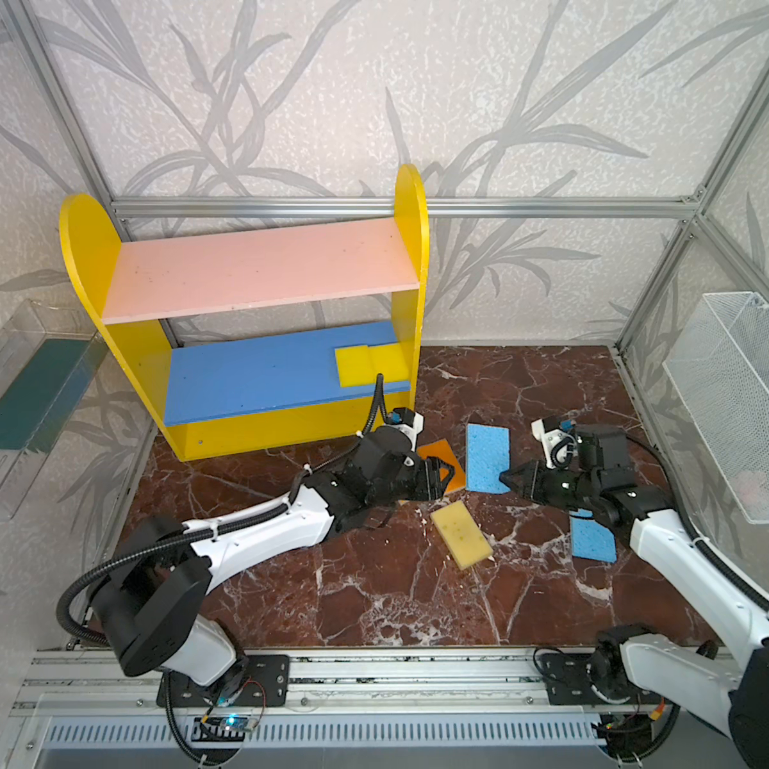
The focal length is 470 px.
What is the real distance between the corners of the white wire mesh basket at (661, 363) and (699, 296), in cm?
16.4
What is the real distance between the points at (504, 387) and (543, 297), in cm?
25.1
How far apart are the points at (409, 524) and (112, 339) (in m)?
0.617
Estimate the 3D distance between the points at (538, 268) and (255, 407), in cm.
72.1
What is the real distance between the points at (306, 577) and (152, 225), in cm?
79.0
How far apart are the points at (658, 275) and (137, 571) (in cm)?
117.1
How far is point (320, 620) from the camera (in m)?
0.817
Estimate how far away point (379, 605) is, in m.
0.830
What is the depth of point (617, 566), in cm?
87.5
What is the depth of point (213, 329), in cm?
124.6
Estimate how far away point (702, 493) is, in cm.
99.6
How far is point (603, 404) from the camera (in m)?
1.117
